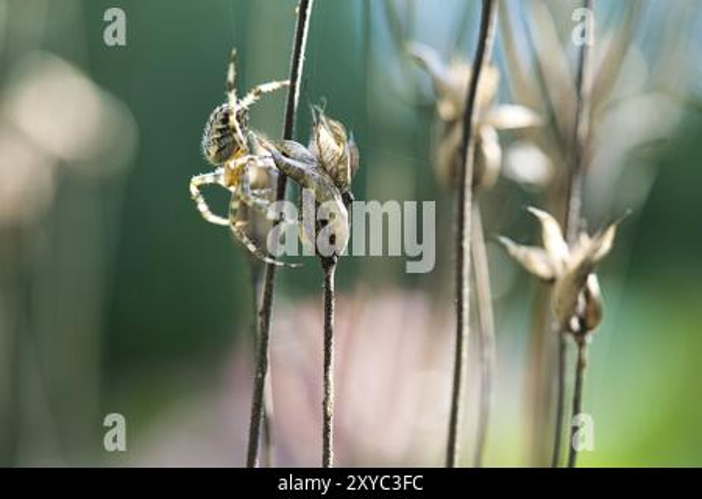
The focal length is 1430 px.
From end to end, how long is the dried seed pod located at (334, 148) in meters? 0.011 metres
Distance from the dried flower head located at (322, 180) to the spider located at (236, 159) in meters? 0.022 metres
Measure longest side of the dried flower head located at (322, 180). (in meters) 0.018 metres
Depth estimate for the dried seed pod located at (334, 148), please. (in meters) 0.179 metres
